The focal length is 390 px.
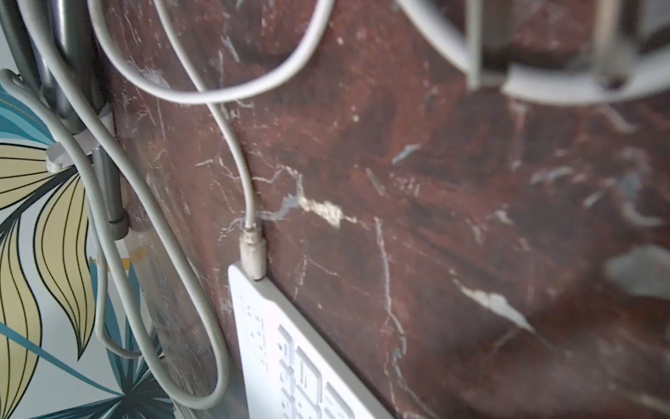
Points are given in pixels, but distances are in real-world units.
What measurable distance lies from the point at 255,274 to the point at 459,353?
0.090m

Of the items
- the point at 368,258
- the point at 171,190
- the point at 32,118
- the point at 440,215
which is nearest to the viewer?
the point at 440,215

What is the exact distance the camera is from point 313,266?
0.120 m

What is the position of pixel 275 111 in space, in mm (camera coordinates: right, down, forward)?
(-15, -25, 112)

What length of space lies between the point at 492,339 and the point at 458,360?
0.012m

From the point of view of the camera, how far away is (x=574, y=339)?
55mm

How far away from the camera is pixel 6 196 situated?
1.545 feet

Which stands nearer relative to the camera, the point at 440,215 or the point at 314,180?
the point at 440,215

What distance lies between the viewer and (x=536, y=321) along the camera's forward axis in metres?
0.060

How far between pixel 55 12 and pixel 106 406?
20.27 inches

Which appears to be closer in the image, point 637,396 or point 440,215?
point 637,396

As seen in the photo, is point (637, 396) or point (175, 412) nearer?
point (637, 396)

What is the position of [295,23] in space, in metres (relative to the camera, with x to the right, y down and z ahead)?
(-0.008, -0.039, 0.093)

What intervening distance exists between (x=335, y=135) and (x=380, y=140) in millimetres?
16

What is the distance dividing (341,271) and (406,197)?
1.44 inches

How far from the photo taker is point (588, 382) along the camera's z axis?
0.055 m

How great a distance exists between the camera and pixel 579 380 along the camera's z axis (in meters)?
0.056

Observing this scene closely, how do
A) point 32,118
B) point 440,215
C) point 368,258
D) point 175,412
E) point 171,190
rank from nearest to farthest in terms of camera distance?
point 440,215 < point 368,258 < point 171,190 < point 32,118 < point 175,412

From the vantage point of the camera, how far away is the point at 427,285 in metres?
0.080

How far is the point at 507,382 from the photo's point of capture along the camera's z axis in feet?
0.226

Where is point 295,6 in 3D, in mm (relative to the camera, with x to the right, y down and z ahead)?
(-8, -42, 91)

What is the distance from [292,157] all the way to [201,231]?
0.376 feet

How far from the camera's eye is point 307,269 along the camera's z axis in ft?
0.406
